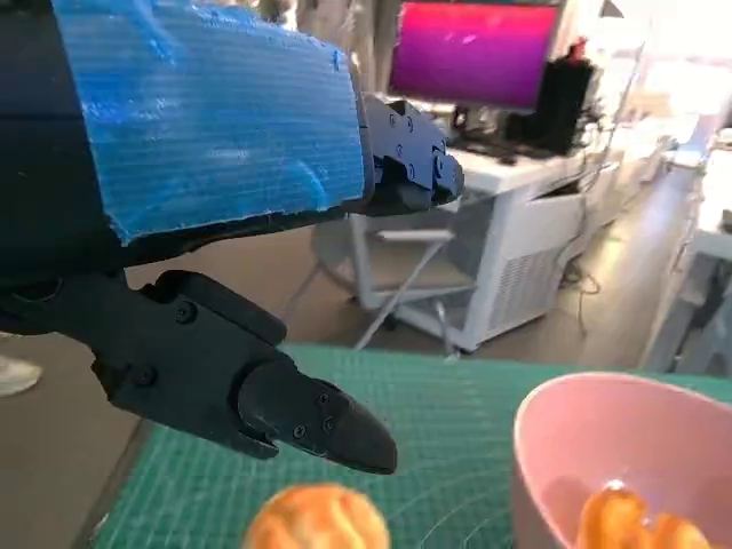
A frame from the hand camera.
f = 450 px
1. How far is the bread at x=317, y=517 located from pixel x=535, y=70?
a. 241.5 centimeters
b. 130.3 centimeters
b
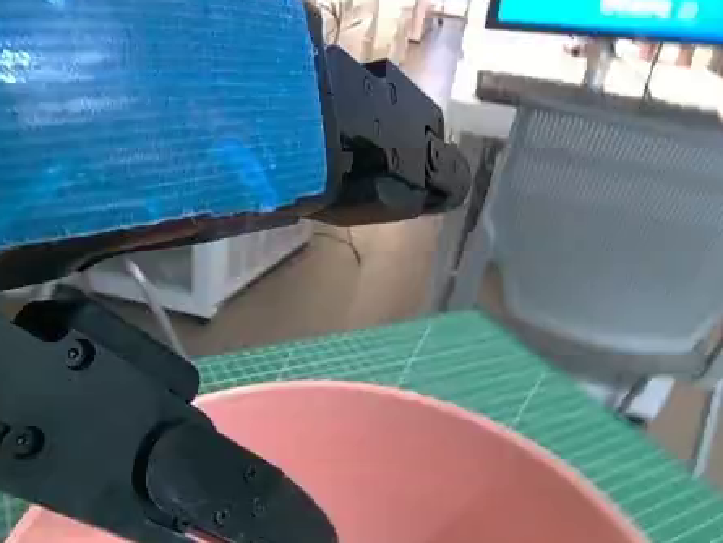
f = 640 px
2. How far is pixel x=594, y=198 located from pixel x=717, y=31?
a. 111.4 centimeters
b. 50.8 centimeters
b
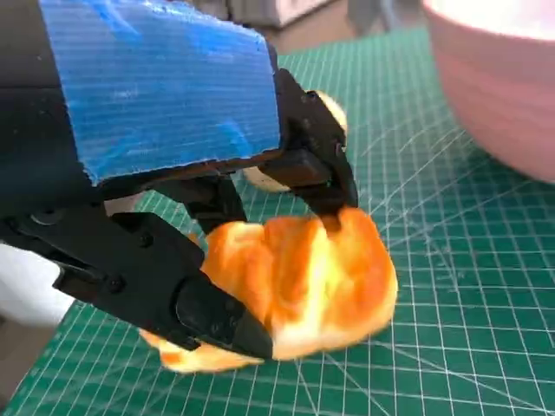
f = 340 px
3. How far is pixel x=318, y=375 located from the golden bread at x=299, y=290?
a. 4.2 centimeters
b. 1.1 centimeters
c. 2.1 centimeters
a
